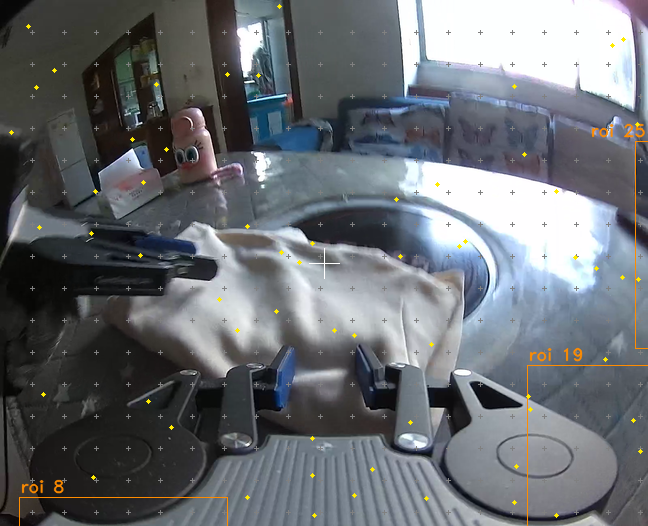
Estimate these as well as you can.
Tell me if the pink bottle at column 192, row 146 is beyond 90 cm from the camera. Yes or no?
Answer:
no
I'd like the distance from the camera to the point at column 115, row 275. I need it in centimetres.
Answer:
about 13.6 cm
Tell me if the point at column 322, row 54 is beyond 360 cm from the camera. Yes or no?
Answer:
no
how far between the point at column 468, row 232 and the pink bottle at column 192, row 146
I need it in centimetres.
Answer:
about 50.5 cm
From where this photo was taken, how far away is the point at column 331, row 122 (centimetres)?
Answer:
about 170.3 cm
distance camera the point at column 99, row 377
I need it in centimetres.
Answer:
about 18.9 cm
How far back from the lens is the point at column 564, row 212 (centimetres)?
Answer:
about 39.8 cm
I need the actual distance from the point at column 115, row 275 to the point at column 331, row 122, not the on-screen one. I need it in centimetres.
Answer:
about 186.0 cm
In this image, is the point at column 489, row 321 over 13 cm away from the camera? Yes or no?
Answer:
yes
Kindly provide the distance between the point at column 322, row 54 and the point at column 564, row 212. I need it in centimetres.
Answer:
about 205.9 cm
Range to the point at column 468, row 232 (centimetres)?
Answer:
about 34.2 cm
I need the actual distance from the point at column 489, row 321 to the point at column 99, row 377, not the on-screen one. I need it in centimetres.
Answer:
about 33.2 cm
